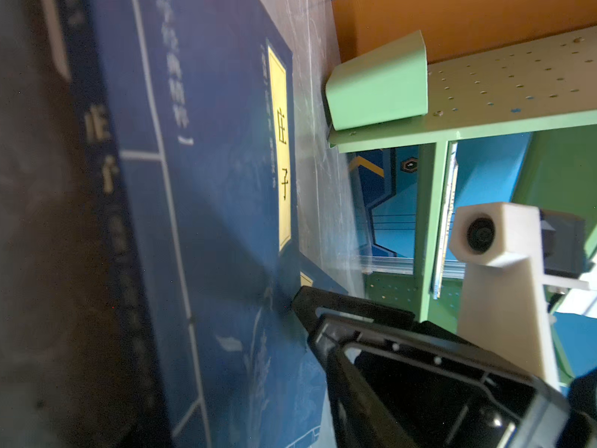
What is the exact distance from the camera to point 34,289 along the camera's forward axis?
0.053 m

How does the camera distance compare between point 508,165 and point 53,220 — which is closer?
point 53,220

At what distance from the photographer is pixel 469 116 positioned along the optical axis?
0.282 m

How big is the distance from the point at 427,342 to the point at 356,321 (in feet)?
0.090

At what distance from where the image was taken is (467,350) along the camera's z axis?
0.377 ft

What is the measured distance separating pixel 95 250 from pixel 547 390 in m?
0.161

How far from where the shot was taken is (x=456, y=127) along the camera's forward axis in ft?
0.899

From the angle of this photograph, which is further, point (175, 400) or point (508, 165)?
point (508, 165)

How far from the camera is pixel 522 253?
0.139 meters

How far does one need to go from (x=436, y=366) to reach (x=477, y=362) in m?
0.014

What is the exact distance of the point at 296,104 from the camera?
0.719 ft

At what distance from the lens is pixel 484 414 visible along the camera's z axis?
10.7cm

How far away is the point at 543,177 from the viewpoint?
431mm

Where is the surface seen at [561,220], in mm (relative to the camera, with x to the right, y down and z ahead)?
(129, -2, 143)

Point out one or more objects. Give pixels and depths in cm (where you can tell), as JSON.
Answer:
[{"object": "small green cup", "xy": [375, 89], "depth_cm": 27.4}, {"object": "navy book", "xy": [227, 194]}]

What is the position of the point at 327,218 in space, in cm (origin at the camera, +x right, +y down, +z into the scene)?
(3.3, -0.7, 32.3)

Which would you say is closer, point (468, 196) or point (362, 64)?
point (362, 64)

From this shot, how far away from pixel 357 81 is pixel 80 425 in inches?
12.32
